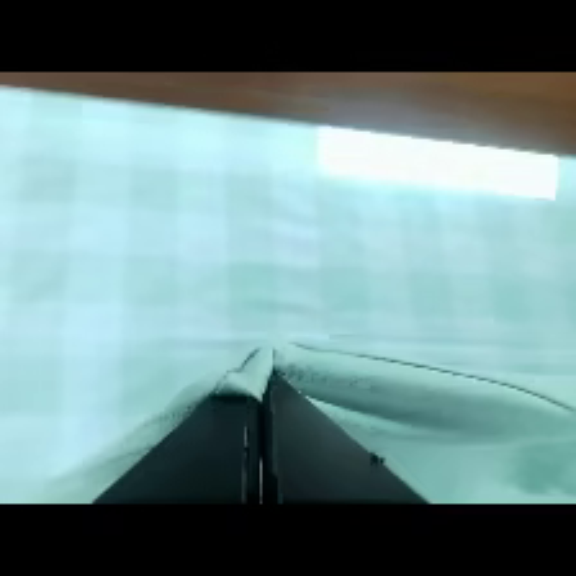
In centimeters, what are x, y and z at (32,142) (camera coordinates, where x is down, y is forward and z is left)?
(-11.5, 45.5, 17.4)

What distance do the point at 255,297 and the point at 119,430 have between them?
13.7 centimetres

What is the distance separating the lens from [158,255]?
45.2cm

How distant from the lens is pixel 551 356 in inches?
20.20

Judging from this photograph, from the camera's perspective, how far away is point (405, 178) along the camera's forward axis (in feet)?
1.753

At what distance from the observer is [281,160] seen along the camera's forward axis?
0.507 metres

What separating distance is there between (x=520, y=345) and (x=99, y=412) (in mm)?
338

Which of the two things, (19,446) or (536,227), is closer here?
(19,446)

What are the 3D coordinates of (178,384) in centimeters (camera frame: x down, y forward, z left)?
(5.9, 42.5, 6.2)

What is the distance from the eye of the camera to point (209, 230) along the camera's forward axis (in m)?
0.470

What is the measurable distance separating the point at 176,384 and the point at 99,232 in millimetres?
124

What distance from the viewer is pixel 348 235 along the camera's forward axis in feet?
1.641

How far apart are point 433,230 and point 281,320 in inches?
6.39

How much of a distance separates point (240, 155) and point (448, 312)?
211mm

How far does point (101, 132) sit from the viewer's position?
47.3 centimetres

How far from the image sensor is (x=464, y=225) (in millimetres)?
534

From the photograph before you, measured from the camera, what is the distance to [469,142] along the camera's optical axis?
0.569m

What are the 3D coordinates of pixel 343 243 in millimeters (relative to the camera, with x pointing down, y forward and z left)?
(-44, 497, -60)

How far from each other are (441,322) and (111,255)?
0.859 feet
